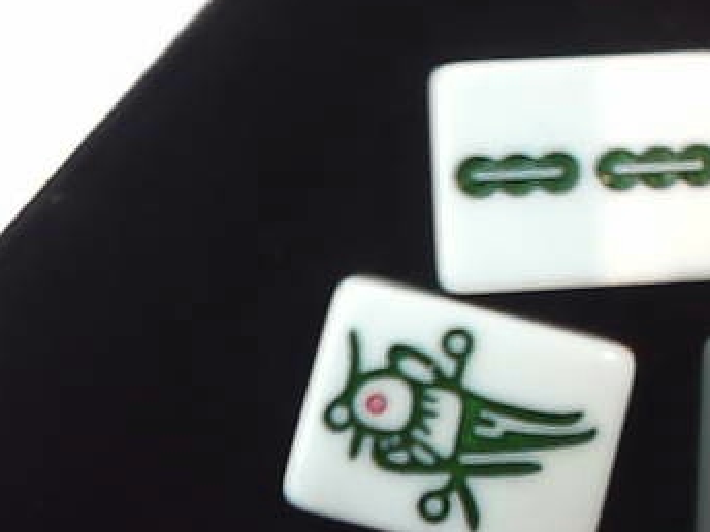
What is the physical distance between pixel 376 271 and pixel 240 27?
0.046m

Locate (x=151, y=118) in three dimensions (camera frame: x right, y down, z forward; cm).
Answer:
(-3.3, -2.4, 15.8)

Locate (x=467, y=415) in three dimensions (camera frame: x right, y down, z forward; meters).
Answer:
(0.016, 0.021, 0.130)

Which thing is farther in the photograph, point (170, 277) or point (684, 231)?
point (170, 277)

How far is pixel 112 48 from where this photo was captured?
0.161m

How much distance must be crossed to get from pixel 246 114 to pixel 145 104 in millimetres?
17

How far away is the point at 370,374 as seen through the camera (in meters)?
0.131

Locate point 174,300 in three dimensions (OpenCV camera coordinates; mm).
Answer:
(-29, 5, 158)

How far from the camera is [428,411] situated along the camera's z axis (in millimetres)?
130

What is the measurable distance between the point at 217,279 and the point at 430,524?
0.176 ft

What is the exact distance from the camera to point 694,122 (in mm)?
126

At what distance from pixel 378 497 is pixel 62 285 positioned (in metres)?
0.064

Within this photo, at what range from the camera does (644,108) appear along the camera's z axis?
0.414ft

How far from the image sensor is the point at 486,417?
0.129m

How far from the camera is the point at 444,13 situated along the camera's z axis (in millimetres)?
153

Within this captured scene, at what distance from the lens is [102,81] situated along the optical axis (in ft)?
0.528

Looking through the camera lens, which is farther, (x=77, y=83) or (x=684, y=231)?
(x=77, y=83)

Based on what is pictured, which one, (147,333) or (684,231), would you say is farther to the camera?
(147,333)

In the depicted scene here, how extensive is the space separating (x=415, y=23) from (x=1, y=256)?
3.04 inches

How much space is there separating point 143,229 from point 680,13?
0.312 feet

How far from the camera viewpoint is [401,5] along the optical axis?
154mm
